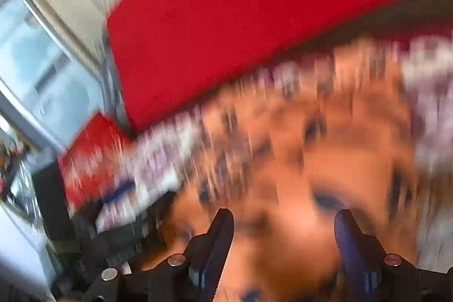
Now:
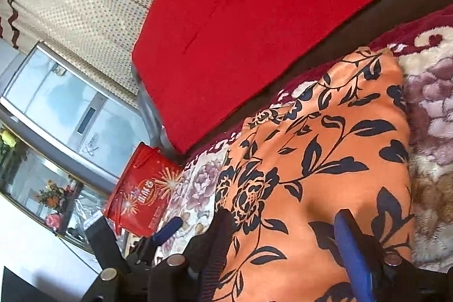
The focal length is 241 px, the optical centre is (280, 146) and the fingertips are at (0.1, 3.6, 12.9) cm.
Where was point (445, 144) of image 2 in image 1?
[439, 144]
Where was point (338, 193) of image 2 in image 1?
[335, 186]
